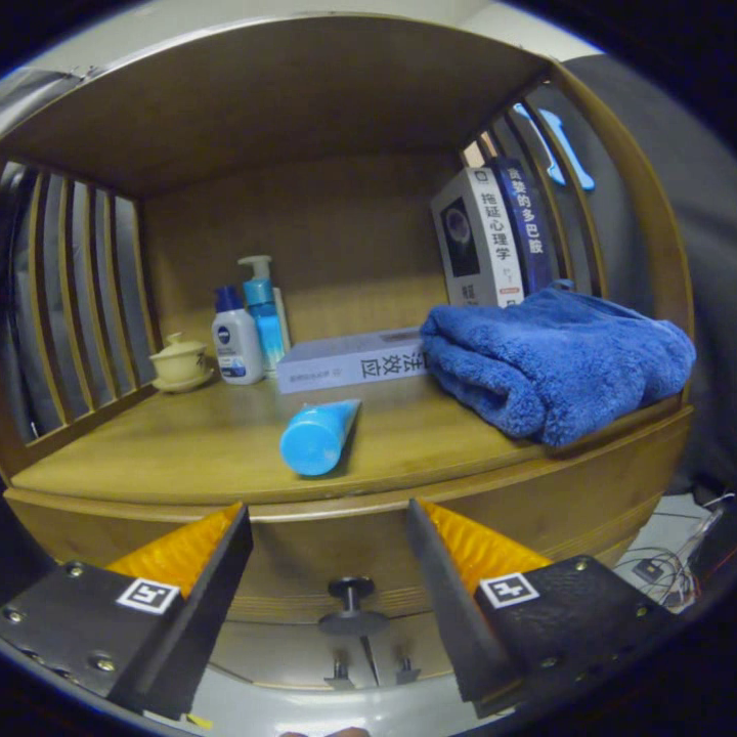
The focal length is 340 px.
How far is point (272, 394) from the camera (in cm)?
34.3
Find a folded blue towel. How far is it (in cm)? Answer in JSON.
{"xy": [555, 357], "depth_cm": 14.5}
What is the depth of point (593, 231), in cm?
21.1
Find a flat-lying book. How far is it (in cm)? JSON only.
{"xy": [350, 360], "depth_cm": 32.8}
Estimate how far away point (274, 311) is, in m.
0.41
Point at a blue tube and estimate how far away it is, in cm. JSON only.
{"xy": [318, 436], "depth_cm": 16.5}
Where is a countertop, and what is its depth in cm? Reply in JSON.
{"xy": [161, 450], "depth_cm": 23.2}
